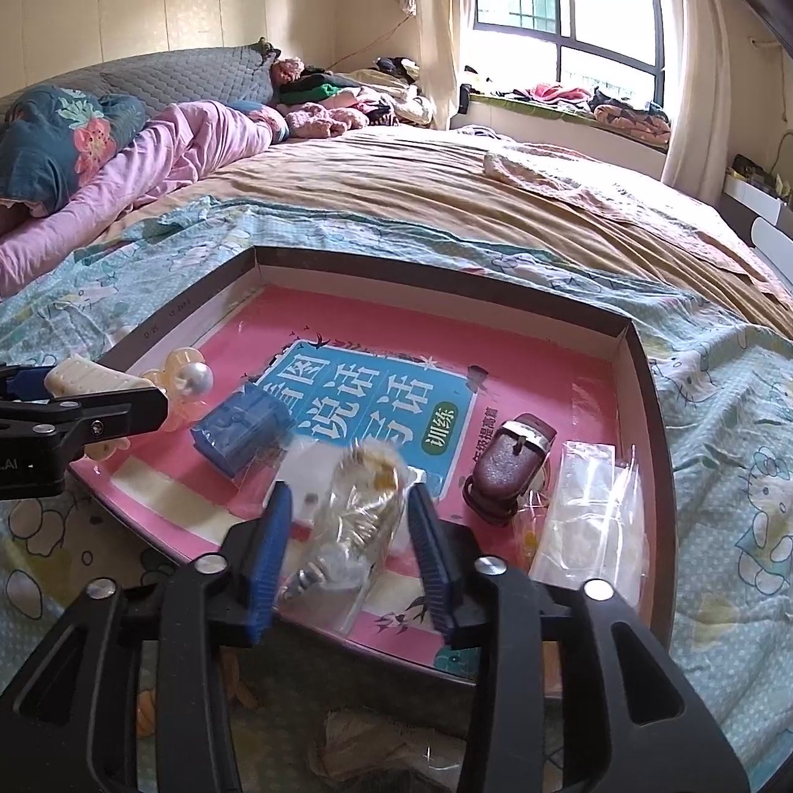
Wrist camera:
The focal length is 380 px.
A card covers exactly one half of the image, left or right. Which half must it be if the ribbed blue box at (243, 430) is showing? right
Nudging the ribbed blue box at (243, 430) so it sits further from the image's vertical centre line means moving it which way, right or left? left
